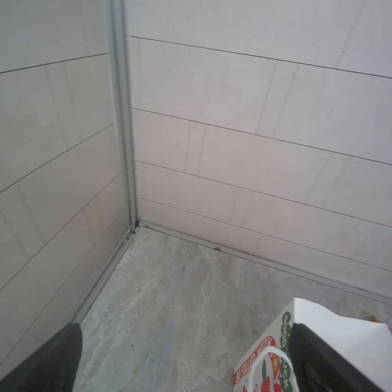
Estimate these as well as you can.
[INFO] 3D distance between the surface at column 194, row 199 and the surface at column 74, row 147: 34.2cm
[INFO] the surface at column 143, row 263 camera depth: 58.6cm
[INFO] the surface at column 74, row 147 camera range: 37.8cm
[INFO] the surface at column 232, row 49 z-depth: 42.3cm
